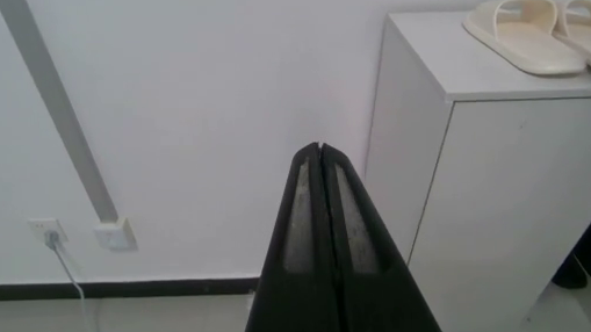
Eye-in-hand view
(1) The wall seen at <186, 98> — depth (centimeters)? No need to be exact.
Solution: 63 centimeters.
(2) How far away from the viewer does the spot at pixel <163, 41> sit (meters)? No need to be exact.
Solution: 0.58 meters.
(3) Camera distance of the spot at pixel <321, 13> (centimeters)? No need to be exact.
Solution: 58 centimeters.
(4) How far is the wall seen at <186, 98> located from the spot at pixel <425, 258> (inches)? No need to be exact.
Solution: 18 inches.
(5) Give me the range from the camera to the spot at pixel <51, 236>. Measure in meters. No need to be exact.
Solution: 0.79 meters.
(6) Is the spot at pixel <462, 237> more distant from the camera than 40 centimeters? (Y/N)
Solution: Y.
